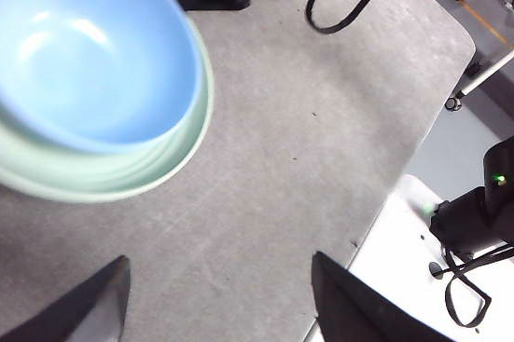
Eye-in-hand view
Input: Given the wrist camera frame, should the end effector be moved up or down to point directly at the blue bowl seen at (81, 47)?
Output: Up
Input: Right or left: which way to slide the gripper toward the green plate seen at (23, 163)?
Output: Left
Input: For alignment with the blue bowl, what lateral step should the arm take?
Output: 11.0 centimeters to the left
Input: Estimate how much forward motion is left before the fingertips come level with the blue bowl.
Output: Roughly 23.5 centimeters
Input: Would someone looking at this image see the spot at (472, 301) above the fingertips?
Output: No
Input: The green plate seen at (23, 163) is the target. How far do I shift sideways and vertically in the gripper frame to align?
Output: 13.3 centimeters to the left, then 2.7 centimeters down
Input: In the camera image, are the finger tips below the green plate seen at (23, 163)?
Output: Yes
